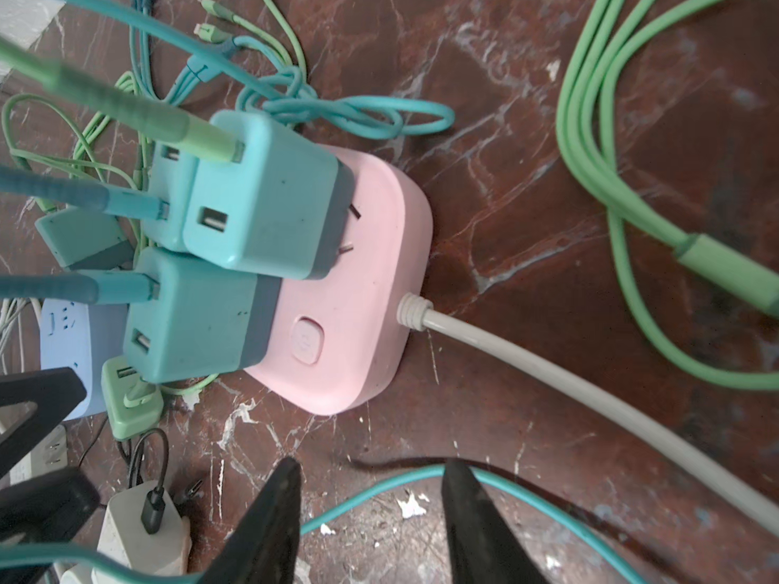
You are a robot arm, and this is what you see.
> Report the distance the teal plug at (198, 332) lies ahead of the fingertips along the gripper's heading.
(1) 0.8 inches
(2) 1.6 inches
(2)
> What's the sideways correction so the jaws line up with the teal plug at (198, 332)?
(1) left 2.2 inches
(2) right 2.2 inches
(1)
> Say whether I should move up or down, in my camera's view, to point at the teal plug at (198, 332).
(1) down
(2) up
(2)
